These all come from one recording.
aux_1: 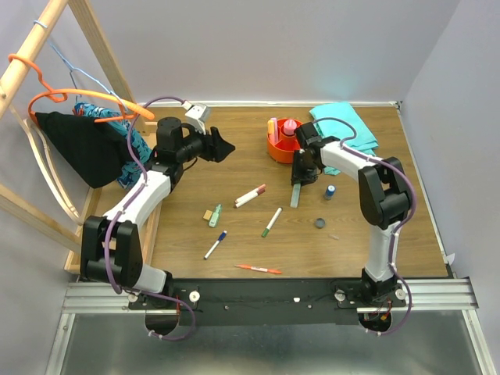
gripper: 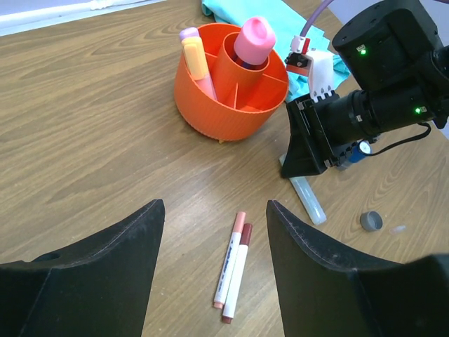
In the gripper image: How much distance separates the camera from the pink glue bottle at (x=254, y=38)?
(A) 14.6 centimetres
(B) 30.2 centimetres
(B) 30.2 centimetres
